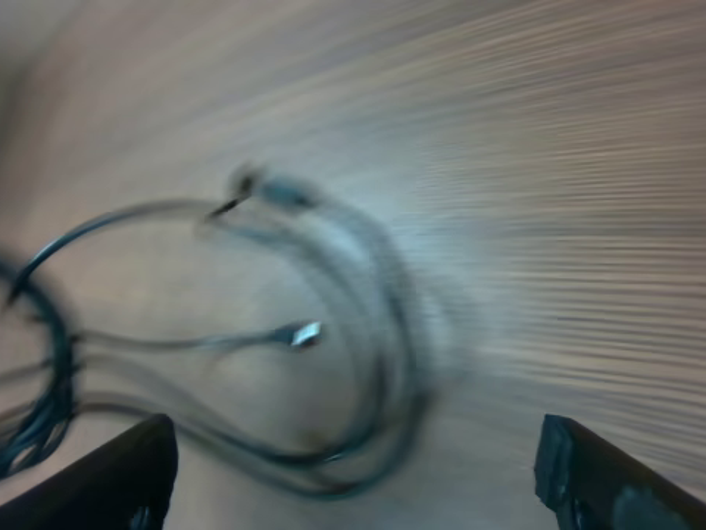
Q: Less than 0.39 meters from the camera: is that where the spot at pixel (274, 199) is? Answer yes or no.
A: yes
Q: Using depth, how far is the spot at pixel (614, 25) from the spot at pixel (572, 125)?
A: 4.0 centimeters
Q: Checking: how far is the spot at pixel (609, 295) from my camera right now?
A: 15.5 centimeters
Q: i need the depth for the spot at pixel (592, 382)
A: 15.3 centimeters
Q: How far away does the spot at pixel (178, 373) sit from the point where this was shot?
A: 30.6 centimeters
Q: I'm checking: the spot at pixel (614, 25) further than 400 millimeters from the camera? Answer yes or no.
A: no
